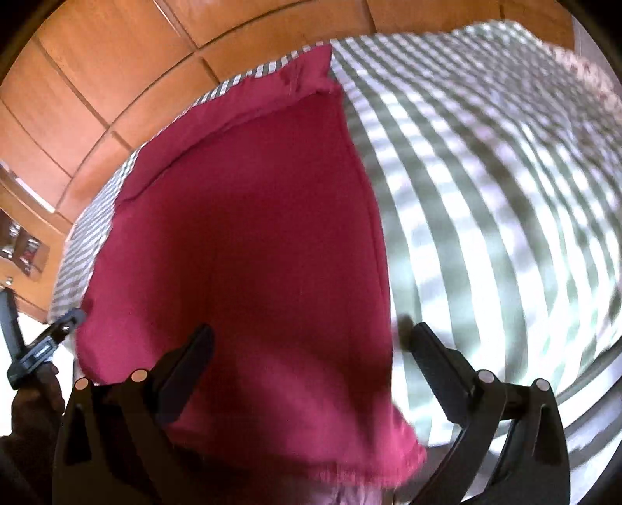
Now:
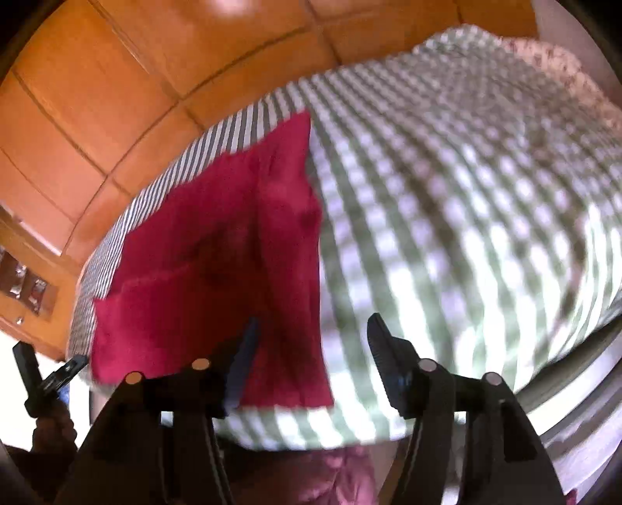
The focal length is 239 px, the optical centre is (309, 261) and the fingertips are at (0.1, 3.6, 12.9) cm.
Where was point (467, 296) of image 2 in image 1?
[542, 278]
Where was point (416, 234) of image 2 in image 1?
[487, 198]
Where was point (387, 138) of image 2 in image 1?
[438, 99]
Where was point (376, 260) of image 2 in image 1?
[444, 222]
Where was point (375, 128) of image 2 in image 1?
[423, 88]
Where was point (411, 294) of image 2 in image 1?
[485, 267]
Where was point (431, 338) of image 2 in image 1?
[504, 324]
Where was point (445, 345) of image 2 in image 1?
[519, 332]
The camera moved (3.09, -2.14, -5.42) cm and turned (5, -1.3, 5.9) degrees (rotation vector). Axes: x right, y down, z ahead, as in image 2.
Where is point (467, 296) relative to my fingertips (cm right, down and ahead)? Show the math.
Same point in image 1: (542, 278)
Lens distortion: too large to triangulate
Estimated depth ≈ 14.2 cm
Right of the camera ≈ 11.2 cm
Down from the camera ≈ 2.5 cm
Offset = (right, down, depth) − fingertips = (11.2, 2.5, 14.2) − (0.1, 3.6, 12.9) = (11.1, -1.1, 1.3) cm
If I closed now, would that point be between the fingertips? no
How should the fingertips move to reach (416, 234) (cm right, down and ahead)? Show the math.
Same point in image 1: (487, 198)
Lens distortion: too large to triangulate
Estimated depth ≈ 17.5 cm
Right of the camera ≈ 8.5 cm
Down from the camera ≈ -2.2 cm
Offset = (right, down, depth) − fingertips = (8.5, -2.2, 17.5) − (0.1, 3.6, 12.9) = (8.4, -5.8, 4.6) cm
If I closed now, would that point be between the fingertips? no
